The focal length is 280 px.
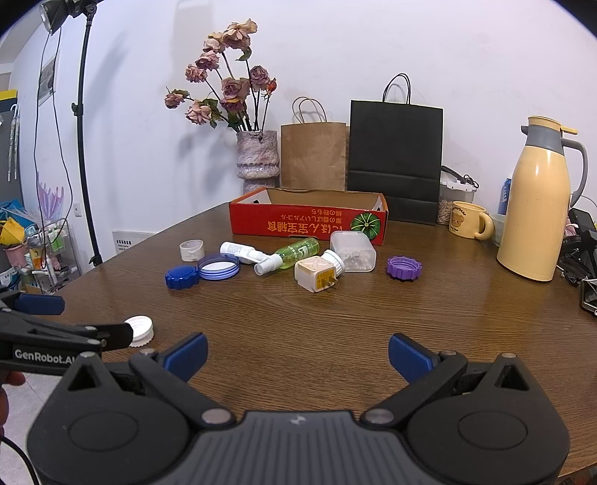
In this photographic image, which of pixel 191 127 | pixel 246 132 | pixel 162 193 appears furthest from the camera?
pixel 162 193

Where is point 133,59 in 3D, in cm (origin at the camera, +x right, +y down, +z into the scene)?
(-75.0, -95.3, 80.5)

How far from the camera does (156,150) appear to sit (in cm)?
97.2

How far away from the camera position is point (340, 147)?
0.742 metres

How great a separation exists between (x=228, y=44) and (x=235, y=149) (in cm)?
43.4

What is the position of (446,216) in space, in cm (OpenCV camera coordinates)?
(41.0, -14.9, 68.8)

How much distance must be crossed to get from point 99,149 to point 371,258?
1.437 metres

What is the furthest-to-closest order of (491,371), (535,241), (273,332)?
(535,241)
(273,332)
(491,371)

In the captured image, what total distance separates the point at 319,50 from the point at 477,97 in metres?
0.514

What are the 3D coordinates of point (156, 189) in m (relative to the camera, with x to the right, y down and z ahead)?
(-0.615, -0.345, 1.049)

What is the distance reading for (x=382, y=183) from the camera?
69.9 centimetres

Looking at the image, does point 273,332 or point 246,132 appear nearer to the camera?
point 273,332

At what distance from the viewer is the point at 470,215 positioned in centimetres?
58.1

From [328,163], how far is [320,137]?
81mm

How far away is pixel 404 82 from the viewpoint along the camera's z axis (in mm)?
650

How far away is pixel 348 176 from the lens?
28.30 inches

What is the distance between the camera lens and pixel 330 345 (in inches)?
10.82

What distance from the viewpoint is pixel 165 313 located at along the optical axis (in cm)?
31.9

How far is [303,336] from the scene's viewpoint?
0.944 ft

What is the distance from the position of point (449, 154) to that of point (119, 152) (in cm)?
136.3

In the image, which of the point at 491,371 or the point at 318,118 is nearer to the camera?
the point at 491,371

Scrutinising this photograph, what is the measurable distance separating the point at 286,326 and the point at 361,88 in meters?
0.754

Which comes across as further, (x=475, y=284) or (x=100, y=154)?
(x=100, y=154)
